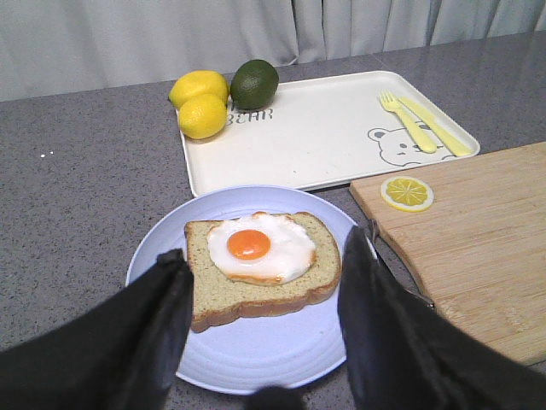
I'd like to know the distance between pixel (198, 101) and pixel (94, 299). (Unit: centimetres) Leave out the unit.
29.0

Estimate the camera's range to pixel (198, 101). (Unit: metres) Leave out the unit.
0.568

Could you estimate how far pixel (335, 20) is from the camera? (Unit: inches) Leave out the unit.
29.8

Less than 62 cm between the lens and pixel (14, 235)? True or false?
True

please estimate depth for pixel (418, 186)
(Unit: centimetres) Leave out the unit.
47.5

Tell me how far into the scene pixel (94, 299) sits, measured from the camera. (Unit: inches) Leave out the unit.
15.3

